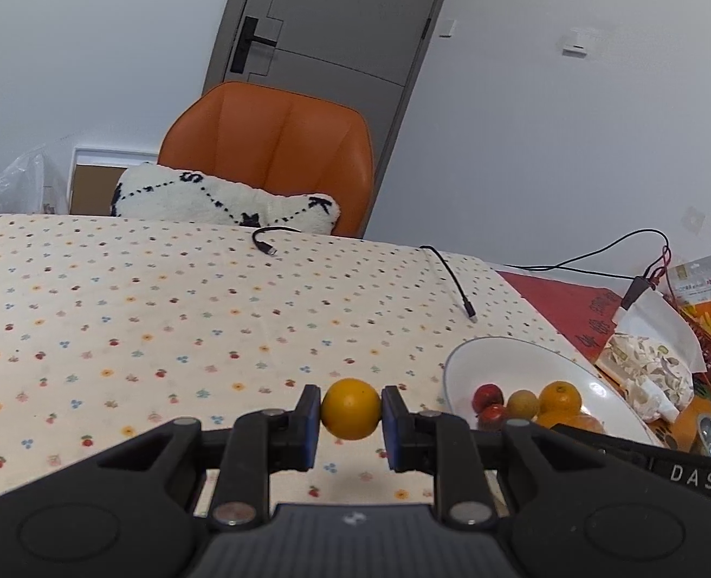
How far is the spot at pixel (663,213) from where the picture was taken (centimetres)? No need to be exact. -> Measured from the camera, the spot at pixel (663,213) is 74 centimetres away.
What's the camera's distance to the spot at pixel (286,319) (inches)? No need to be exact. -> Looking through the camera, the spot at pixel (286,319) is about 13 inches away.
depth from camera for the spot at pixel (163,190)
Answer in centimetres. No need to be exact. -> The estimated depth of the spot at pixel (163,190) from the camera is 72 centimetres.
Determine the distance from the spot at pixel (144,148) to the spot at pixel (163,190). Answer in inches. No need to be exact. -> The real-world distance between the spot at pixel (144,148) and the spot at pixel (163,190) is approximately 36 inches.
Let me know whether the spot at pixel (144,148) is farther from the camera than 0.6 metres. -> Yes.
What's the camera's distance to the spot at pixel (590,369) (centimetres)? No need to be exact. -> From where the picture was taken, the spot at pixel (590,369) is about 41 centimetres away.
